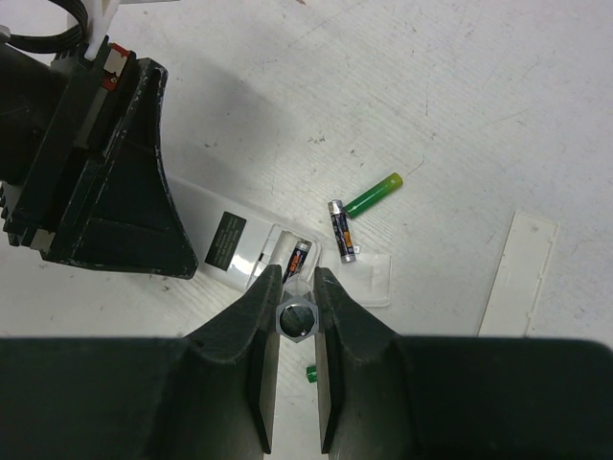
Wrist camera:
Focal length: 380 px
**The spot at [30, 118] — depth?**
15.0 centimetres

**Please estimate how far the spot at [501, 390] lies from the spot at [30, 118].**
18.3 centimetres

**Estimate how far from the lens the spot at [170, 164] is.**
28.1 centimetres

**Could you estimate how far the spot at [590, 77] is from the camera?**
25.5 centimetres

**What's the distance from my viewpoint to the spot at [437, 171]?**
25.8 centimetres

